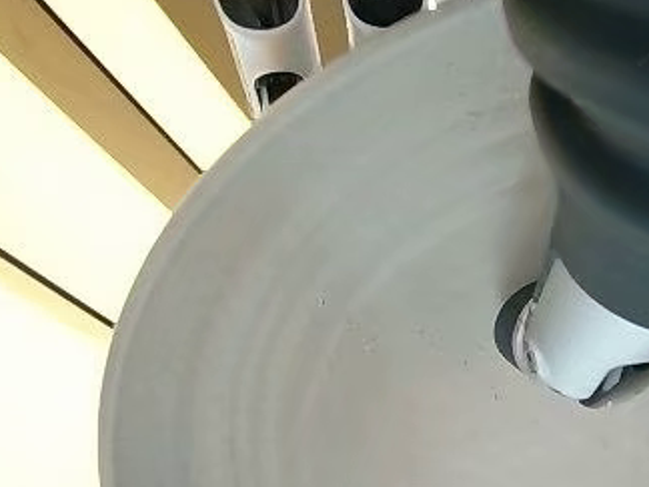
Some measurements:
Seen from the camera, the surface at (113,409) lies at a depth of 12.8 cm.
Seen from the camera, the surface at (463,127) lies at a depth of 11.3 cm.
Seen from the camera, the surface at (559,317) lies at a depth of 9.6 cm.
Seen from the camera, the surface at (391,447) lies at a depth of 14.6 cm.
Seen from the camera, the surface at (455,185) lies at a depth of 12.9 cm.
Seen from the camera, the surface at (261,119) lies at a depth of 10.8 cm.
